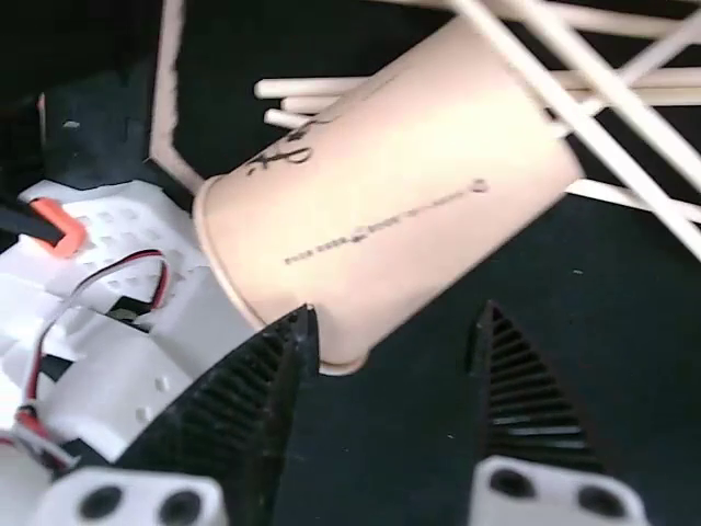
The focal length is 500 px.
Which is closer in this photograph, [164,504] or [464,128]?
[164,504]

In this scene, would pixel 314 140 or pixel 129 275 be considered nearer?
pixel 314 140

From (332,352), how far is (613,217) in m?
0.116

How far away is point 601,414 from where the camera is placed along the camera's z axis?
232mm

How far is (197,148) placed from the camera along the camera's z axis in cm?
18.4

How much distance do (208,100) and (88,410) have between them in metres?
0.108

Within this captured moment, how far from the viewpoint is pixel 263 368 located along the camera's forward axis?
10.7cm

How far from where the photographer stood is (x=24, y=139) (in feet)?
0.604

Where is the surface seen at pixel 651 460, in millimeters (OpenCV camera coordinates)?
(152, 102, 247)

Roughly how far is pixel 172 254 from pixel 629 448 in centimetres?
23.2

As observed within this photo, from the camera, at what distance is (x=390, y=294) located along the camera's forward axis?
14.1 cm

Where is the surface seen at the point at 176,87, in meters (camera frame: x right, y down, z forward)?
(-0.059, -0.059, 0.175)

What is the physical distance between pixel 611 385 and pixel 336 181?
0.563ft

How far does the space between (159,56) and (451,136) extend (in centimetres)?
10.8

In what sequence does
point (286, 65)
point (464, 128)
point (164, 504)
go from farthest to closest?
point (286, 65) > point (464, 128) > point (164, 504)

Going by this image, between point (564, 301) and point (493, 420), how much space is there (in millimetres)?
126

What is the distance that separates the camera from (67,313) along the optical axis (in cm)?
18.0

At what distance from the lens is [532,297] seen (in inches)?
7.93

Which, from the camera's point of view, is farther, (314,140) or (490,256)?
(490,256)

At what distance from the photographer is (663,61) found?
15.5cm

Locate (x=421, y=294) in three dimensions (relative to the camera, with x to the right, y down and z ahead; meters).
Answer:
(0.022, 0.011, 0.143)

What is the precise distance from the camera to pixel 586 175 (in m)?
0.176

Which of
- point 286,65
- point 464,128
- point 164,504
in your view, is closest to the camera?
point 164,504
